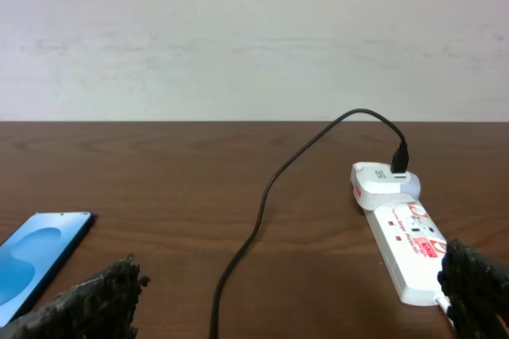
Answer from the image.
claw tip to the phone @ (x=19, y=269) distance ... 322 millimetres.
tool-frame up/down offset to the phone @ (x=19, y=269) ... Down by 138 millimetres.
